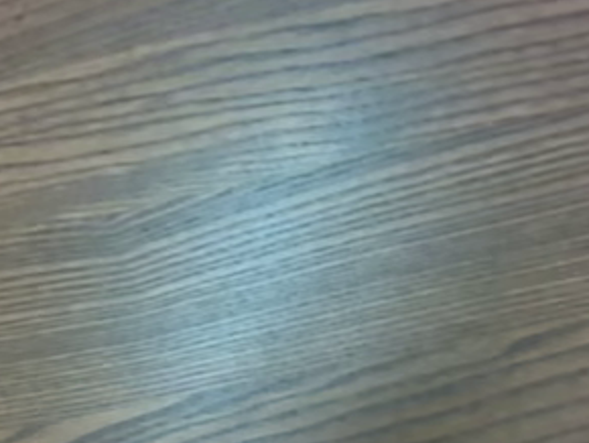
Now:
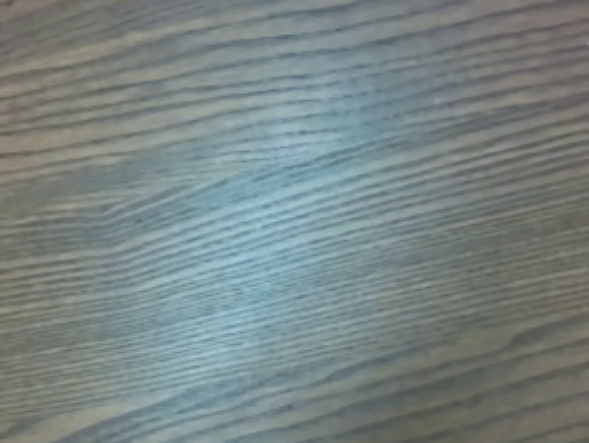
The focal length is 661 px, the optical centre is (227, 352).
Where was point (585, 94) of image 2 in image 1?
[582, 106]
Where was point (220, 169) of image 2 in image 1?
[225, 179]
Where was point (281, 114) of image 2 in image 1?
[284, 126]
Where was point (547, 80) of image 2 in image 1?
[544, 93]
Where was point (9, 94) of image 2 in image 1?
[18, 106]
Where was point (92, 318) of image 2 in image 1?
[99, 324]
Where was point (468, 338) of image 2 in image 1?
[467, 345]
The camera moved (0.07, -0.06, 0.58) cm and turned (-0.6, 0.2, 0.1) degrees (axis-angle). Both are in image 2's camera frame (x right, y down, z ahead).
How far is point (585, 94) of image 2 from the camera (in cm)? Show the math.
In image 1: (582, 106)
Lens distortion: small
With the camera's turn undone = (582, 106) rotated by (0.6, -0.2, -0.1) degrees = (580, 98)
Disparity in x = 580 - 585 = -5 px, too small to triangulate
Depth by eye ≈ 27.3 cm
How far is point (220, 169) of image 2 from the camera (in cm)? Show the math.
In image 1: (225, 179)
Lens distortion: small
With the camera's turn undone = (225, 179) rotated by (0.6, -0.2, -0.1) degrees = (222, 172)
Disparity in y = 172 - 169 = 3 px, too small to triangulate
Depth by eye ≈ 29.4 cm
